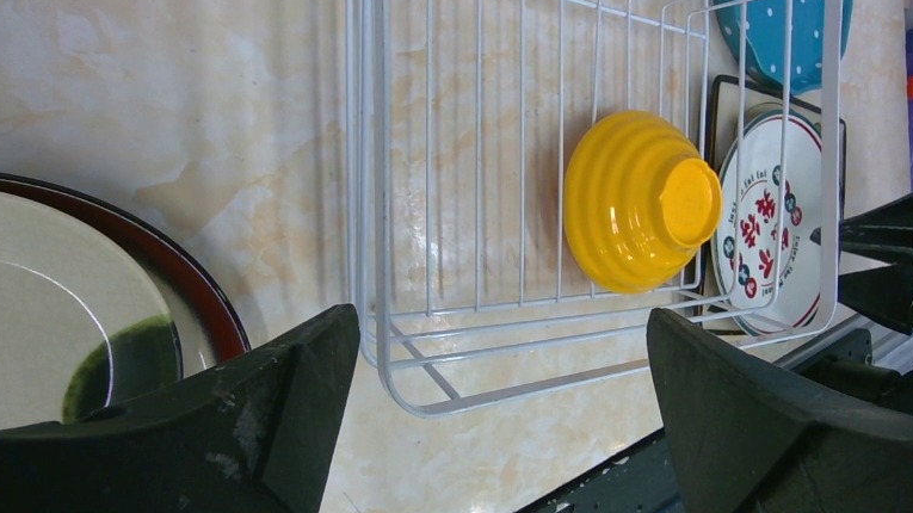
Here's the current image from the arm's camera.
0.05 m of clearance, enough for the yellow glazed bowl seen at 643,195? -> no
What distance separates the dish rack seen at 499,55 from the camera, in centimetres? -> The dish rack seen at 499,55 is at a depth of 32.7 cm.
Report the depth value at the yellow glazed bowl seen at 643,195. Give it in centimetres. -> The distance between the lens and the yellow glazed bowl seen at 643,195 is 31.1 cm.
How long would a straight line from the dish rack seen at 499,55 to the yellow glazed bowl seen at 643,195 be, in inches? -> The real-world distance between the dish rack seen at 499,55 and the yellow glazed bowl seen at 643,195 is approximately 5.0 in.
